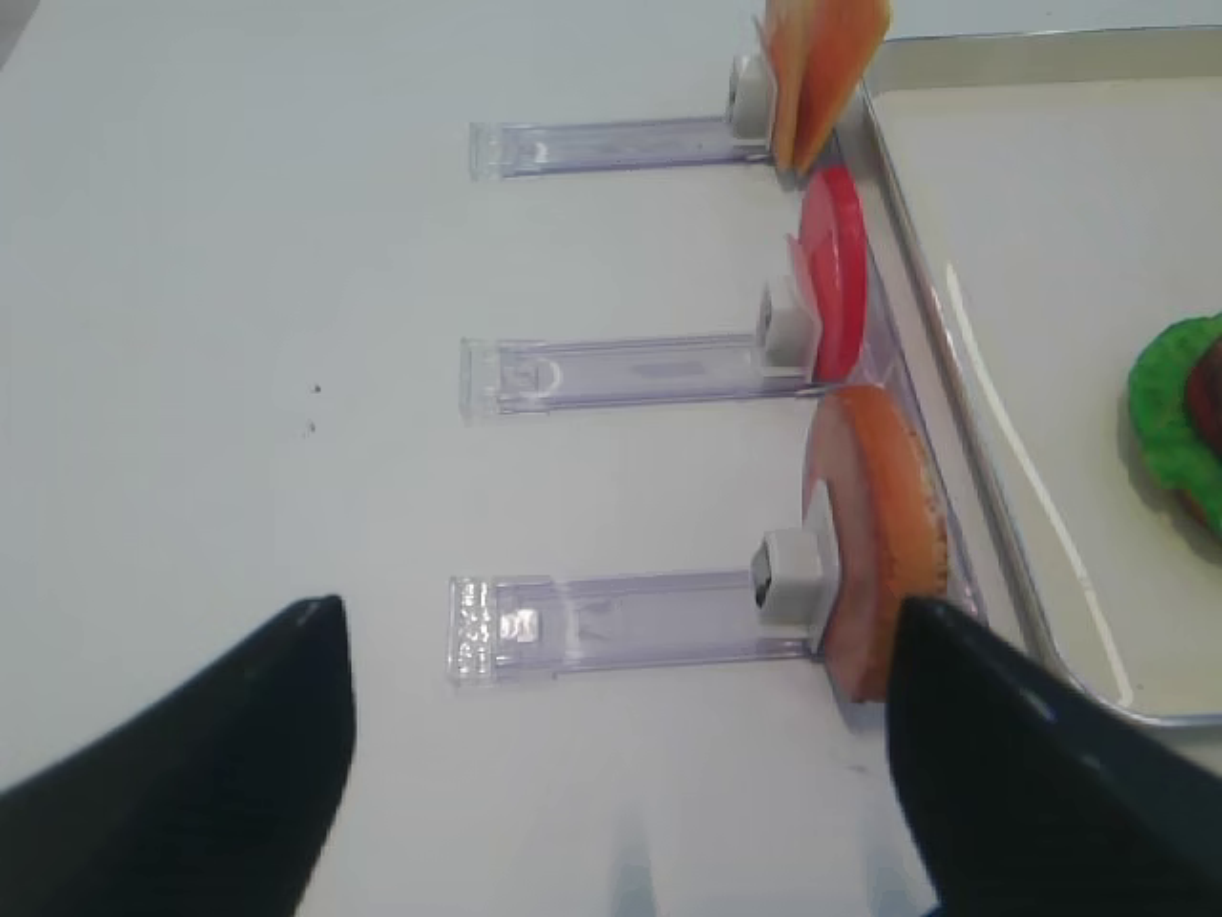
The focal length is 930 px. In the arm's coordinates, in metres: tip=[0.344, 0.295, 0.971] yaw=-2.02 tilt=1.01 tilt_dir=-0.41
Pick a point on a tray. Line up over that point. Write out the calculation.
Tray: pixel (1051, 161)
Going straight down, the gripper lands at: (653, 900)
Gap right in the image ~ 0.210 m
Gap up in the image ~ 0.328 m
Image right, in the arm's axes = (cos(yaw), sin(yaw)) = (cos(-2.02), sin(-2.02)) = (-0.434, -0.901)
Image up, in the arm's axes = (-sin(yaw), cos(yaw)) = (0.901, -0.434)
Move = gap right * image right + gap up * image up = 0.210 * (-0.434, -0.901) + 0.328 * (0.901, -0.434) = (0.204, -0.332) m
Goal = tip + move = (0.344, 0.295) + (0.204, -0.332) = (0.548, -0.037) m
Length of the move = sqrt(0.204**2 + (-0.332)**2) = 0.390 m
Lined up before the move (within 0.02 m)? 0.390 >= 0.02, so no
